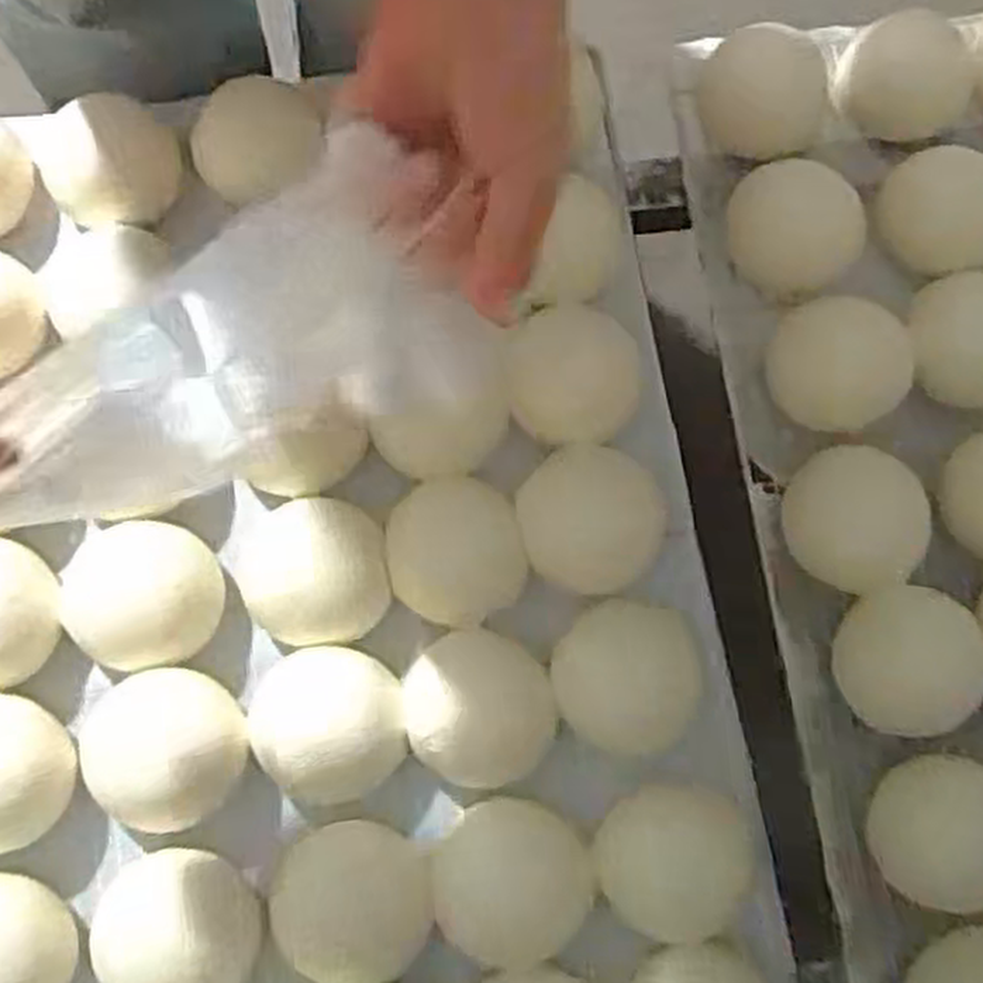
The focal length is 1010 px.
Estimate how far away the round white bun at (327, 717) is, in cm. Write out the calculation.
Edge pixels: (246, 726), (404, 727)
Physical size ≈ 9.3 cm
Size in pixels = √((404 − 246)² + (727 − 726)²) = 158 px
Distance from the camera = focal length × physical size / size in pixels = 1010 × 9.3 / 158 = 59.4 cm
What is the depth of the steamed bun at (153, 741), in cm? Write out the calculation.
Edge pixels: (79, 750), (249, 750)
Physical size ≈ 9.9 cm
Size in pixels = 249 − 79 = 170 px
Distance from the camera = focal length × physical size / size in pixels = 1010 × 9.9 / 170 = 58.8 cm
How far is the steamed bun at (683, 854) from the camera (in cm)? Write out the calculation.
Edge pixels: (594, 861), (754, 861)
Physical size ≈ 9.3 cm
Size in pixels = 754 − 594 = 160 px
Distance from the camera = focal length × physical size / size in pixels = 1010 × 9.3 / 160 = 58.7 cm
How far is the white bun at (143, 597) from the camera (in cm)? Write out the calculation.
Edge pixels: (59, 597), (225, 597)
Physical size ≈ 10.0 cm
Size in pixels = 225 − 59 = 166 px
Distance from the camera = focal length × physical size / size in pixels = 1010 × 10.0 / 166 = 60.8 cm
